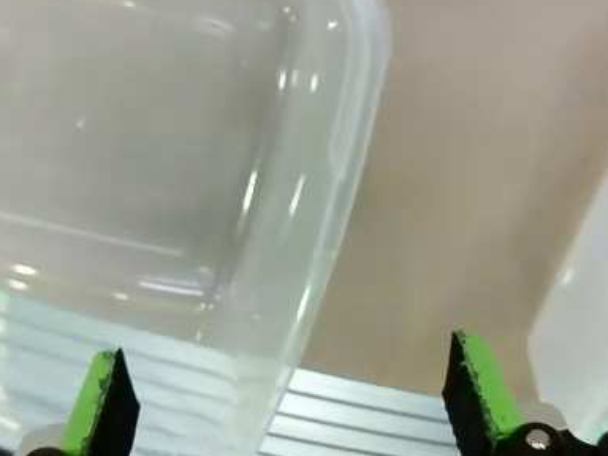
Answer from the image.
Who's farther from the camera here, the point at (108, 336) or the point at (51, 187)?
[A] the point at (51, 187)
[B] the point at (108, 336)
B
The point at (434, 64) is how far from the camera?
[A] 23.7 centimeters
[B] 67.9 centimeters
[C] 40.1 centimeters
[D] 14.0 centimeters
A
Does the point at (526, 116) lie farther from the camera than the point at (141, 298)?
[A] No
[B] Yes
A
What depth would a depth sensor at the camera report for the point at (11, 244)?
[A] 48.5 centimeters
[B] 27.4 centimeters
B
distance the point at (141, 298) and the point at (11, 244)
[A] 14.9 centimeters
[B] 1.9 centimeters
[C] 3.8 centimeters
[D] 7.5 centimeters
D
